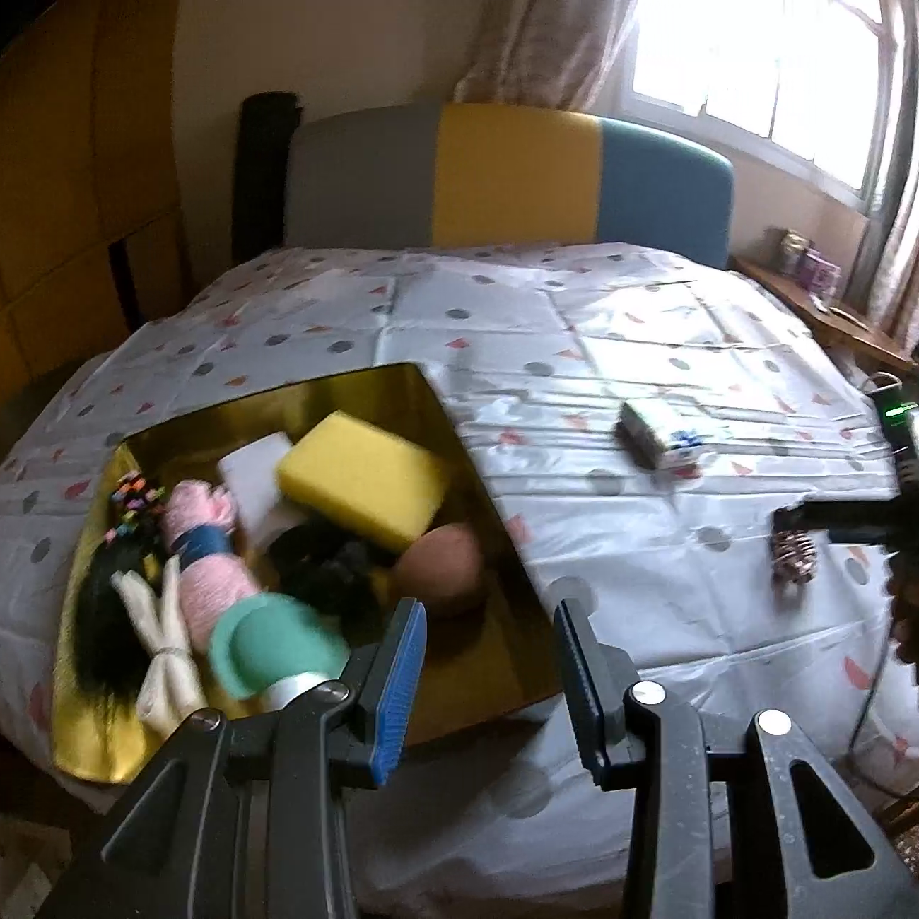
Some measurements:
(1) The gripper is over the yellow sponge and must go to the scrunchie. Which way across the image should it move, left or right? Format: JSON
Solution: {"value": "right"}
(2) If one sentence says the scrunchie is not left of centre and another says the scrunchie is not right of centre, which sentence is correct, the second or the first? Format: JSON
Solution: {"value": "the first"}
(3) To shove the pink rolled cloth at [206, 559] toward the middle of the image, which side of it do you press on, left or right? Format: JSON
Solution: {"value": "left"}
